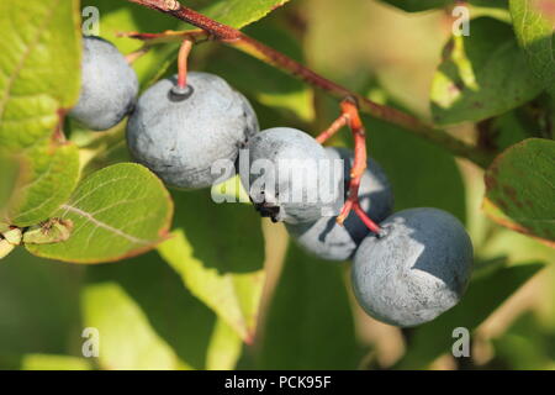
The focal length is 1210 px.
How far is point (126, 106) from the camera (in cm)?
11.0
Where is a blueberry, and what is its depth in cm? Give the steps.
Location: (190, 128)
Endpoints: (130, 149), (250, 106)
Apparent span = sqrt((250 - 130)**2 + (149 - 106)**2) = 127 px
Real span ~ 1.1 cm
Distance = focal length * real span / apparent span = 1210 * 1.1 / 127 = 10.5 cm
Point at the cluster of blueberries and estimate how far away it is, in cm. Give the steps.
Location: (226, 130)
Endpoints: (85, 67), (463, 293)
Apparent span = sqrt((463 - 85)**2 + (293 - 67)**2) = 440 px
Real span ~ 3.9 cm
Distance = focal length * real span / apparent span = 1210 * 3.9 / 440 = 10.7 cm
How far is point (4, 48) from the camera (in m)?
0.091
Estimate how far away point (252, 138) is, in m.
0.108
